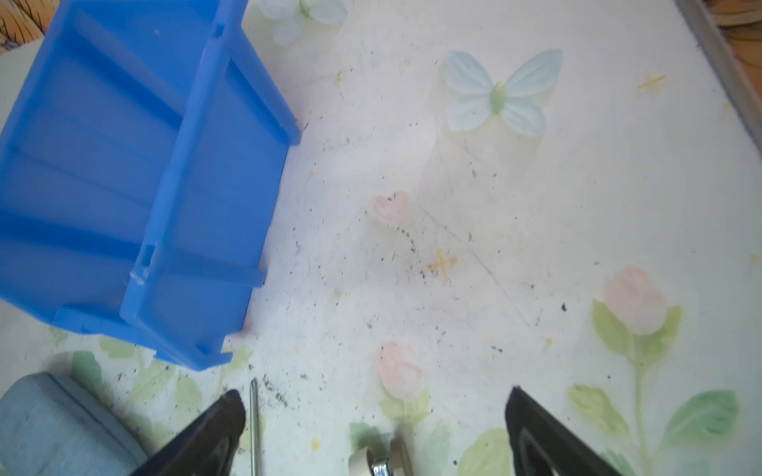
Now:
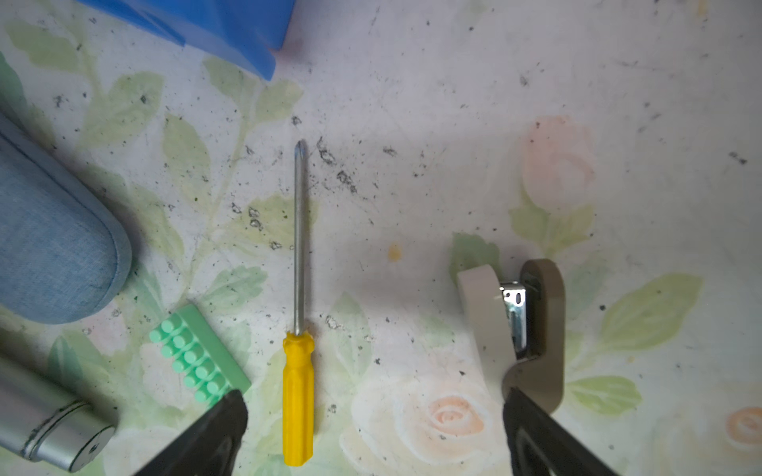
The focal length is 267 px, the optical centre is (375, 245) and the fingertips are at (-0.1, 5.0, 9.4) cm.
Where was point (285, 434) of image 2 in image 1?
out of view
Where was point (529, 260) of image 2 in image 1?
[391, 440]
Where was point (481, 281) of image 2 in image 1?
[357, 463]
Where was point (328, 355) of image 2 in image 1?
out of view
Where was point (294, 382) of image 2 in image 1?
out of view
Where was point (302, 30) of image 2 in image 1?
[252, 317]
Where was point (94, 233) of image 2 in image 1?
[128, 468]
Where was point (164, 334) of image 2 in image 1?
out of view
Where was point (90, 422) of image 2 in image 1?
out of view
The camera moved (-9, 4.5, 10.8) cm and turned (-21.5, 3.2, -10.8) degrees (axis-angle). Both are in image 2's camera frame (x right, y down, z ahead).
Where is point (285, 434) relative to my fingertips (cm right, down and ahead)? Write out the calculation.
In image 1: out of view, so can't triangulate
Estimated depth ≈ 15.1 cm
Right of the camera ≈ -5.1 cm
Down from the camera ≈ 10.0 cm
Offset = (right, down, depth) - fingertips = (-5.1, 10.0, 15.1) - (-0.1, 5.0, 9.4) = (-5.0, 5.0, 5.7) cm
Would the fingertips close on that exact spot? no
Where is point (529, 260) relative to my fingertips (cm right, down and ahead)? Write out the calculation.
In image 1: (391, 440)
Lens distortion: small
Corrected for the turn = (391, 440) rotated by (21.5, -3.2, 10.8) degrees = (352, 314)
Parallax in x = 352 - 529 = -177 px
Pixels from centre = 352 - 375 = -23 px
Depth = (focal length × move right - pixels from centre × move ahead) / parallax = (267 × (-9) - (-23) × 10.8) / (-177) = (-2403 - (-248.4)) / (-177) = -2154.6 / (-177) = 12.2 cm
Right of the camera = (x - centre x) × depth / focal length = (529 - 375) × 12.2 / 267 = 7.0 cm
Down from the camera = (y - centre y) × depth / focal length = (260 - 245) × 12.2 / 267 = 0.7 cm
Offset = (right, down, depth) - fingertips = (7.0, 0.7, 12.2) - (-0.1, 5.0, 9.4) = (7.1, -4.3, 2.8) cm
Would the fingertips close on that exact spot? no
